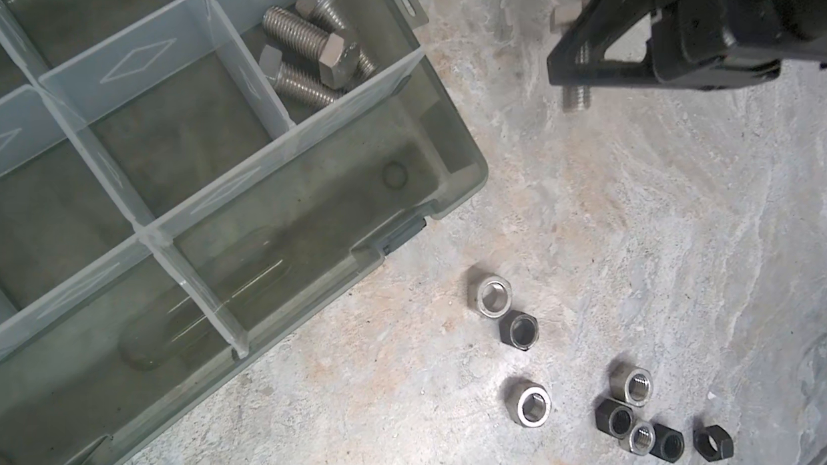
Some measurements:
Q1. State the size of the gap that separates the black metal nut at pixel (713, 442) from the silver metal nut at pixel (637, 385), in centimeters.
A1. 5.7 cm

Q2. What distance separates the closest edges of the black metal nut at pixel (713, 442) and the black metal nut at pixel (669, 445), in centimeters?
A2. 2.2 cm

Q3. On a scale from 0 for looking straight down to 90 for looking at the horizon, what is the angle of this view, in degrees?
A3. 20°

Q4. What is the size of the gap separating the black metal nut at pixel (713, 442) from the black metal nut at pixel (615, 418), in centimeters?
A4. 6.7 cm

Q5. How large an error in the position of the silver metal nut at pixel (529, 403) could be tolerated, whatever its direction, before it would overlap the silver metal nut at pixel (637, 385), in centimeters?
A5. 6.8 cm

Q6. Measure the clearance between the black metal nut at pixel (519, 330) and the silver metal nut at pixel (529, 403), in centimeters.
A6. 1.8 cm

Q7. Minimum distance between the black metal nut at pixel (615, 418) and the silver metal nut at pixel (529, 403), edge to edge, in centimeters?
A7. 4.3 cm

